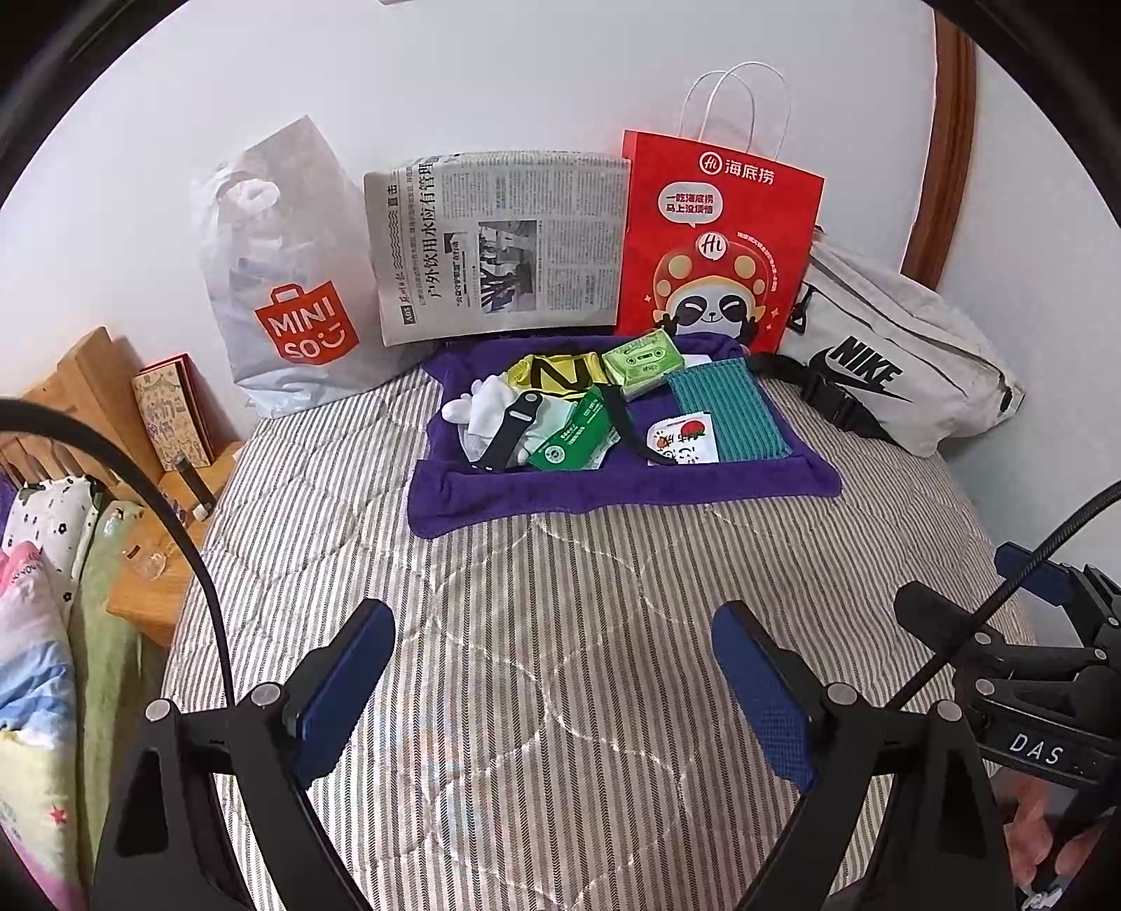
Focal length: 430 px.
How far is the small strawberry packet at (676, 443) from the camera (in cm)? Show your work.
Physical span ≈ 6.2 cm
Edges: (649, 448), (715, 436)
Apparent span = sqrt((715 - 649)^2 + (448 - 436)^2) = 67 px
Distance from the camera = focal length * physical span / apparent span = 430 * 6.2 / 67 = 39.8 cm
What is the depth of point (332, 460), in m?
0.386
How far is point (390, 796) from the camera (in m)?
0.201
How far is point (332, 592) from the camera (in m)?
0.295
